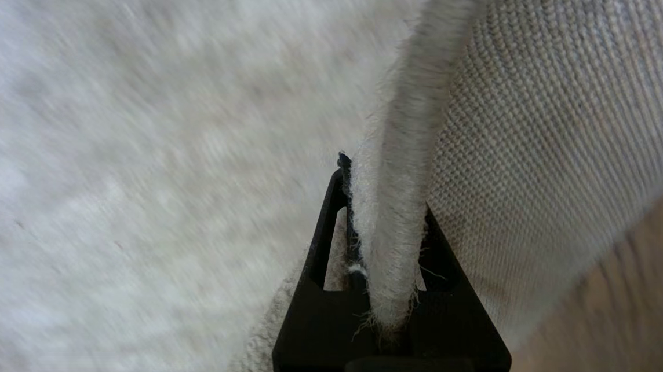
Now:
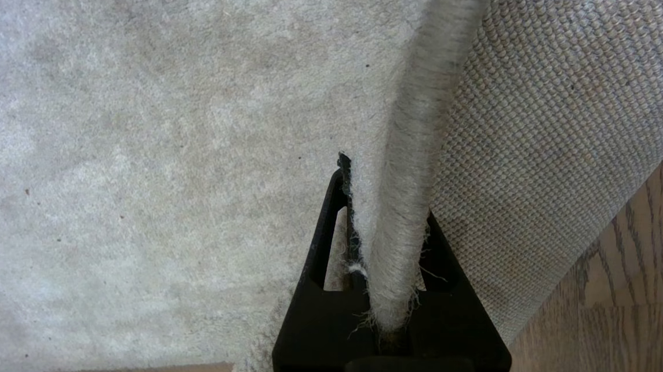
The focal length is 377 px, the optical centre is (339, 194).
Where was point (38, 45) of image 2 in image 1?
[20, 79]
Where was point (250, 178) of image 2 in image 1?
[246, 203]
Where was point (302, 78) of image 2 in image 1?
[295, 104]
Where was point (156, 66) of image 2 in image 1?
[145, 97]
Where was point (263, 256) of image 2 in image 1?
[264, 277]
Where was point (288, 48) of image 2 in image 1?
[279, 75]
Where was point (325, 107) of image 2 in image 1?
[320, 131]
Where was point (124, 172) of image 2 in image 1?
[117, 201]
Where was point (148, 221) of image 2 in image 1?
[146, 248]
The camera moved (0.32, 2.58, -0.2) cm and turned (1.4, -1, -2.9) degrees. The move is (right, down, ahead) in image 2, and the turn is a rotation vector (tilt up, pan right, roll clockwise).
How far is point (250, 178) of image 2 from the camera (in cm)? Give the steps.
Same point in image 1: (246, 203)
Lens distortion: small
Without the rotation = (246, 203) rotated by (-1.4, 1, 2.9) degrees = (252, 208)
Parallax in y = 208 - 178 = 30 px
Pixels from centre = 208 - 194 = 14 px
Depth = (focal length * move down - pixels from centre * move ahead) / parallax = (377 * 2.58 - 14 * (-0.2)) / 30 = (972.66 - (-2.8)) / 30 = 975.46 / 30 = 32.5 cm
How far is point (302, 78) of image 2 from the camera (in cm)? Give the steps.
Same point in image 1: (295, 104)
Lens distortion: small
Without the rotation = (295, 104) rotated by (-1.4, 1, 2.9) degrees = (306, 112)
Parallax in y = 112 - 78 = 34 px
Pixels from centre = 112 - 194 = -82 px
Depth = (focal length * move down - pixels from centre * move ahead) / parallax = (377 * 2.58 - (-82) * (-0.2)) / 34 = (972.66 - 16.4) / 34 = 956.26 / 34 = 28.1 cm
